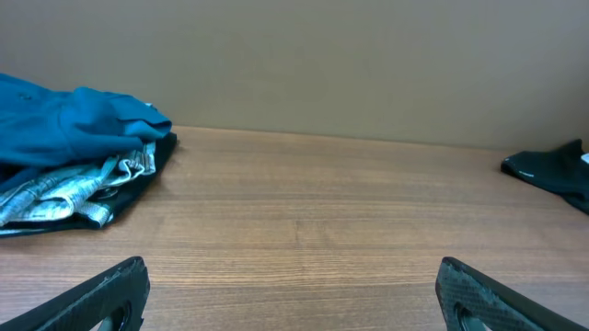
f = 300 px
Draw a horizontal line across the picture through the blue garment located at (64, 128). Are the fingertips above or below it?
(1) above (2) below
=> (2) below
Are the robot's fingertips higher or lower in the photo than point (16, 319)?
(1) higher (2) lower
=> (1) higher
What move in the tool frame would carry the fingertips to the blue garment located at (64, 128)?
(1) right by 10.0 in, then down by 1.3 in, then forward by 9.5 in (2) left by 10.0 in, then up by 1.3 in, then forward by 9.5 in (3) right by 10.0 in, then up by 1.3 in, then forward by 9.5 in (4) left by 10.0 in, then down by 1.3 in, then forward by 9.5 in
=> (4) left by 10.0 in, then down by 1.3 in, then forward by 9.5 in
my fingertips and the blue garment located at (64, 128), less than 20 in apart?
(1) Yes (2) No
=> (1) Yes
